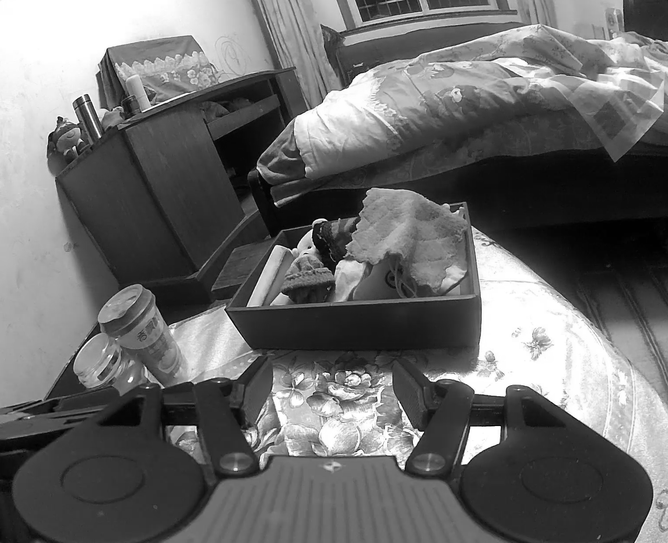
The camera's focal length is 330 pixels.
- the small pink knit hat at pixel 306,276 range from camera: 354 mm.
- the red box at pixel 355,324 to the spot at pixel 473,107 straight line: 419 mm.
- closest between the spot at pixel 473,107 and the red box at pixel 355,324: The red box at pixel 355,324.
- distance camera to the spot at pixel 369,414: 288 mm.
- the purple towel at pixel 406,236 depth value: 310 mm.
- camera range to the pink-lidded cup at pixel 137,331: 320 mm.
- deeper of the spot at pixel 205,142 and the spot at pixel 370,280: The spot at pixel 205,142.
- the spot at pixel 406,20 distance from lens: 2234 mm.
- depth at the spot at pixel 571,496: 36 mm.
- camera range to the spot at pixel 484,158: 532 mm.
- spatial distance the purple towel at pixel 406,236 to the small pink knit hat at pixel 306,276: 115 mm.
